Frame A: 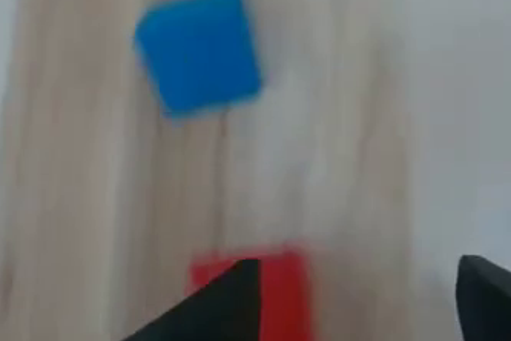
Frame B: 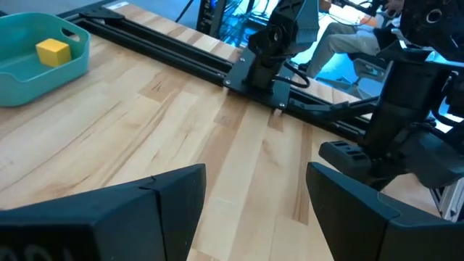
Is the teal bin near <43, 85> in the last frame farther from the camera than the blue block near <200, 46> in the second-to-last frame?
Yes
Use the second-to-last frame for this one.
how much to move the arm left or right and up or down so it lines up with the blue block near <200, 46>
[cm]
left 4.4, up 4.6
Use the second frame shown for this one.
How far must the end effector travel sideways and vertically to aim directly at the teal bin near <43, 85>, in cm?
left 26.5, up 1.0
